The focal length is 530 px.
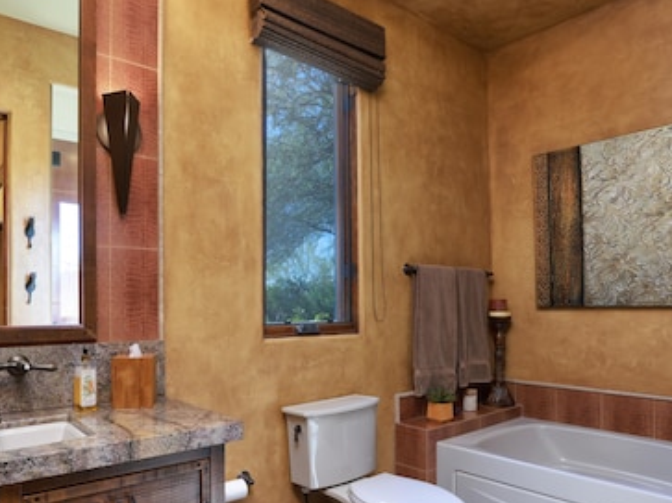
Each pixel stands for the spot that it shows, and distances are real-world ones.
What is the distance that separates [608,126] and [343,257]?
1.66 m

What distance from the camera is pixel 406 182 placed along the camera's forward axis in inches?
117

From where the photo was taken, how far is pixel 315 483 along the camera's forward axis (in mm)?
2140

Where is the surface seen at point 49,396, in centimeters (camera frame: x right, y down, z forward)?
(-91, 46, 156)

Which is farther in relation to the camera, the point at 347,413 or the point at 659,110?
the point at 659,110

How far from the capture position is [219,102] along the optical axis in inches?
85.6

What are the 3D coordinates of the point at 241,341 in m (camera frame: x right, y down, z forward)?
(-0.40, 0.38, 2.13)

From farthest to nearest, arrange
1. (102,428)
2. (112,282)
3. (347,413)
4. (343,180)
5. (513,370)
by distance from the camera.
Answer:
1. (513,370)
2. (343,180)
3. (347,413)
4. (112,282)
5. (102,428)

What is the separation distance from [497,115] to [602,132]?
672mm

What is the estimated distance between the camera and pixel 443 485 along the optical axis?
8.58 ft

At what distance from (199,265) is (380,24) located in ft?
5.55

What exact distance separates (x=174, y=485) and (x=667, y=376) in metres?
2.57

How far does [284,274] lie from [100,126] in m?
1.00

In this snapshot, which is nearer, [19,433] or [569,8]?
[19,433]

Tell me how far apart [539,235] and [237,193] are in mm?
1981

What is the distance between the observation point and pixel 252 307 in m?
2.18

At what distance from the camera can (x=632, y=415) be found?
287cm

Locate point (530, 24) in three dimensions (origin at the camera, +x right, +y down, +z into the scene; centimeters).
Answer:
(112, -131, 335)

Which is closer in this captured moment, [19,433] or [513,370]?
[19,433]

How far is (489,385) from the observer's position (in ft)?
11.0

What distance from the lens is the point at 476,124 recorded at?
138 inches

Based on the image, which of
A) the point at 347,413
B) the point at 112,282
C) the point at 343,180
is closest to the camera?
the point at 112,282

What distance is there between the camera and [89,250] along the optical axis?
173cm
